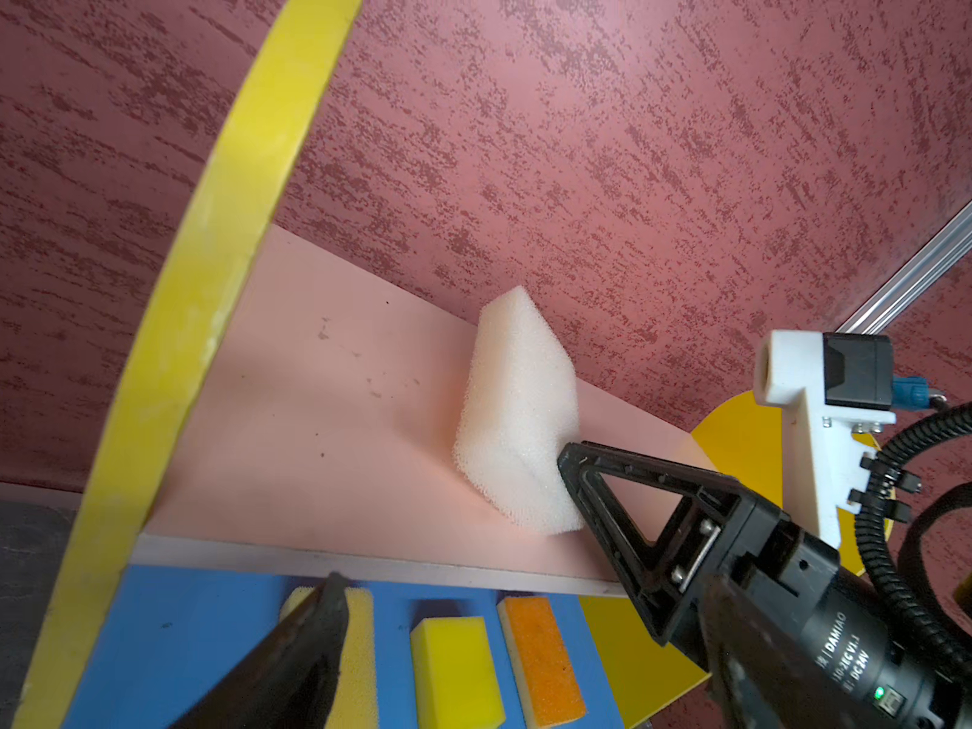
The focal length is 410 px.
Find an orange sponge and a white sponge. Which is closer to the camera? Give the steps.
Orange sponge: at (550, 700), depth ~ 41.7 cm
White sponge: at (517, 426), depth ~ 18.1 cm
Compare the depths: 18.1 < 41.7
Closer: white sponge
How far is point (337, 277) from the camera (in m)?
0.249
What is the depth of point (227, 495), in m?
0.122
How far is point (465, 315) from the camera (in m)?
0.456
